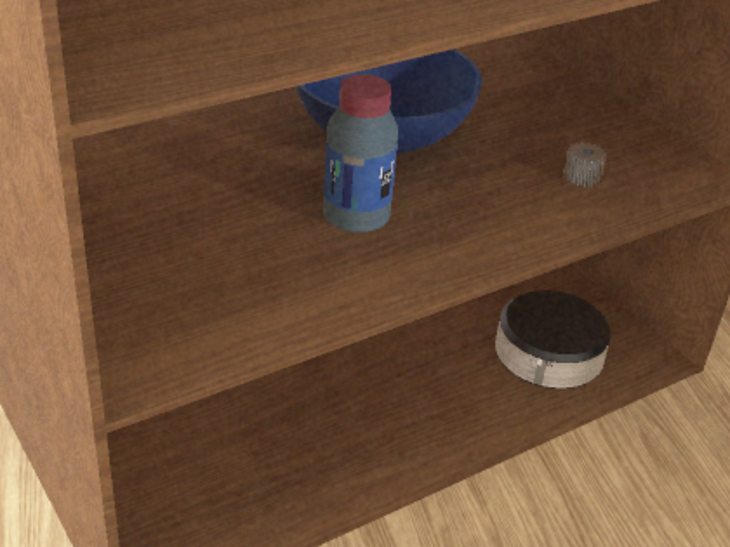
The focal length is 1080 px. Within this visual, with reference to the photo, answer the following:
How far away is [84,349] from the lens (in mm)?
494

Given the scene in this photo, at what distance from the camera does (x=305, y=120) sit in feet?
2.56

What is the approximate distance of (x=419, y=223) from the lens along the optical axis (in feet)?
2.25

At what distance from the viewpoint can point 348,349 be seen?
840 millimetres

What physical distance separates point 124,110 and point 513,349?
1.468 ft

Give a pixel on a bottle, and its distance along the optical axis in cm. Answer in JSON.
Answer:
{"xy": [360, 157], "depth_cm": 64.1}

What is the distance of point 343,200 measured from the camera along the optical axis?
0.66 meters

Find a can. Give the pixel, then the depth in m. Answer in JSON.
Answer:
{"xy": [553, 339], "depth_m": 0.812}

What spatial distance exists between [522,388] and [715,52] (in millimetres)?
277

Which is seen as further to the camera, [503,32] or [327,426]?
[327,426]

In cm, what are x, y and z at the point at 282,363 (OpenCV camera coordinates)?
(-4.4, 4.8, 57.6)

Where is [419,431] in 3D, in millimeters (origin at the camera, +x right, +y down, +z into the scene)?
(39, 114, 774)

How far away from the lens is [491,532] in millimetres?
713

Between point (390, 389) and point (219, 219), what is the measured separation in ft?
0.69

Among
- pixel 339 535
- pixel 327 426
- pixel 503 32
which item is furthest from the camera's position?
pixel 327 426

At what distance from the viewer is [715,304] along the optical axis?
817mm

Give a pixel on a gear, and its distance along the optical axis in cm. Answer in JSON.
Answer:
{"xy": [584, 164], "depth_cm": 72.6}

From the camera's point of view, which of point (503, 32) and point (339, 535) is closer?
point (503, 32)

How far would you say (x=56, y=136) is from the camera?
1.396 ft

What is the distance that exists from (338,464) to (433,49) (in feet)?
1.10
